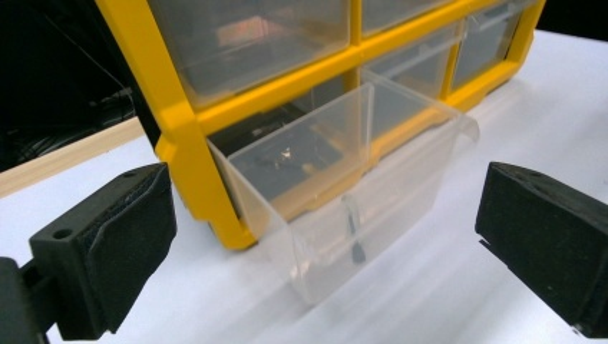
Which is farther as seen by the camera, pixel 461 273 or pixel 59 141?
pixel 59 141

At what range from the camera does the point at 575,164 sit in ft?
0.891

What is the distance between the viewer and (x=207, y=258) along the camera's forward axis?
242 mm

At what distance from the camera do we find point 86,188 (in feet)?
1.058

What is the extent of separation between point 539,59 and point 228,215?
17.74 inches

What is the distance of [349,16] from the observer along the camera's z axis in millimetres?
194

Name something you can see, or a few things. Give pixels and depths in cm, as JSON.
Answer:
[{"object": "small dark screw", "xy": [353, 232], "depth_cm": 16.0}]

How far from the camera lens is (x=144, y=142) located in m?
0.373

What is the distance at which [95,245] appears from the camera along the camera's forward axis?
0.206 ft

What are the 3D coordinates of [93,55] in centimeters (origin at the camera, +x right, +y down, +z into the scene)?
(-97.0, -54.0, 142.3)

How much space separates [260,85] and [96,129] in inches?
69.18

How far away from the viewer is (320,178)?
0.771 feet

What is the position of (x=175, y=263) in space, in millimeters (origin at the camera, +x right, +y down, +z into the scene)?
(-101, 71, 243)

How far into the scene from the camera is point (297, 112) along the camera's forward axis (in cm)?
21.5

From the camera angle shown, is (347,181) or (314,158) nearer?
(314,158)

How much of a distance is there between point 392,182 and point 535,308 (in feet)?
0.436

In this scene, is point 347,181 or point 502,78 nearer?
point 347,181

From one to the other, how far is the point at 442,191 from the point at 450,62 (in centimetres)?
12.3
